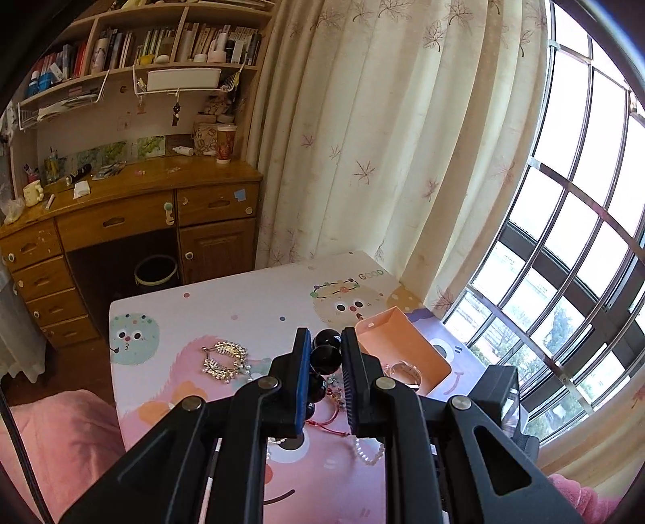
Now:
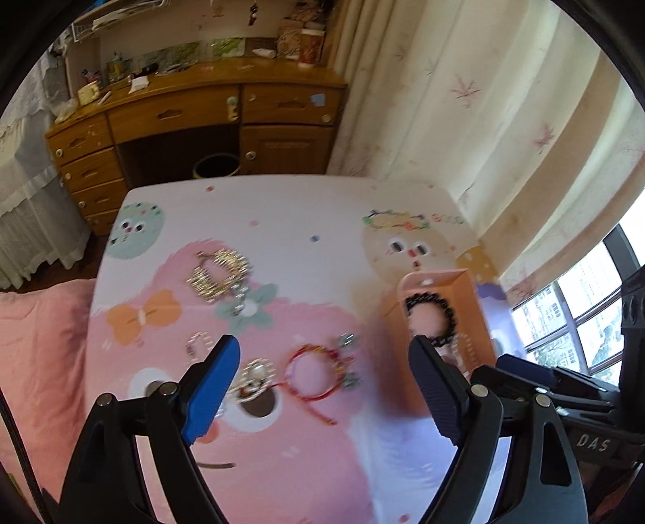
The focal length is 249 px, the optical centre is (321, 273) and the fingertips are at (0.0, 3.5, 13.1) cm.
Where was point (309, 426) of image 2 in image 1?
[332, 441]
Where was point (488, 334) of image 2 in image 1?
[430, 344]
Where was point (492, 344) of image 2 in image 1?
[436, 350]
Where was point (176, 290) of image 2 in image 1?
[195, 379]
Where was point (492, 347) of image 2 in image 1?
[437, 352]
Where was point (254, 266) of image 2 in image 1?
[247, 349]
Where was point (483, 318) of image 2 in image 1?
[421, 334]
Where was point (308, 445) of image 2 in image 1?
[337, 454]
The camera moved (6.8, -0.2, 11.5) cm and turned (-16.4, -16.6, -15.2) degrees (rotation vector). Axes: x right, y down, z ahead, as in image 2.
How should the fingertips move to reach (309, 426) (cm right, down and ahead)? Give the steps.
Match in image 1: (332, 441)
Lens distortion: too large to triangulate
Depth ~ 22.2 cm
Right of the camera ~ -1.2 cm
Down from the camera ~ 15.9 cm
Offset = (right, down, depth) - fingertips = (-1.2, 15.9, 22.2) - (0.0, 3.5, 13.1) = (-1.2, 12.4, 9.1) cm
Between the fingers? no
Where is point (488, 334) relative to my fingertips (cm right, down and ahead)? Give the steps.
Match in image 1: (430, 344)
Lens distortion: too large to triangulate
Depth ~ 26.4 cm
Right of the camera ~ 22.0 cm
Down from the camera ~ 8.0 cm
Offset = (right, down, depth) - fingertips = (22.0, 8.0, 26.4) - (0.0, 3.5, 13.1) = (22.0, 4.5, 13.3) cm
Between the fingers? no
